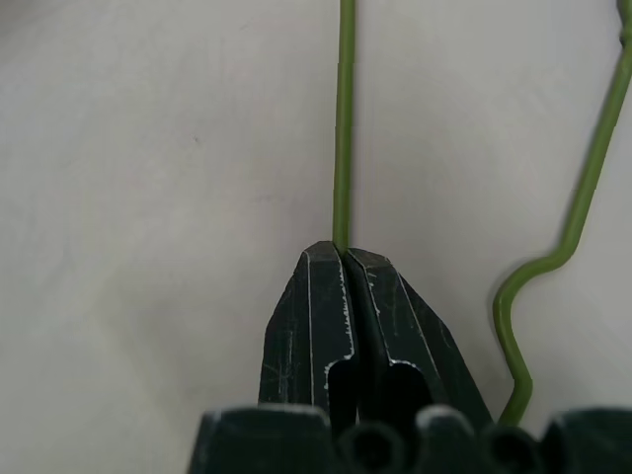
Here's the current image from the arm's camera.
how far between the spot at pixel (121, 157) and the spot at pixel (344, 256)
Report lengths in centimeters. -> Straight line: 7.3 centimeters.
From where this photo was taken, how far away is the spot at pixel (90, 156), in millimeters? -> It's about 114 millimeters away.
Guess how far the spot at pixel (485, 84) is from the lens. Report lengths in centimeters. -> 11.5 centimeters, roughly.
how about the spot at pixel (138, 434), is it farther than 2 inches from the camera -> Yes
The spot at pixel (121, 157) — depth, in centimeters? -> It's about 11.4 centimeters away.
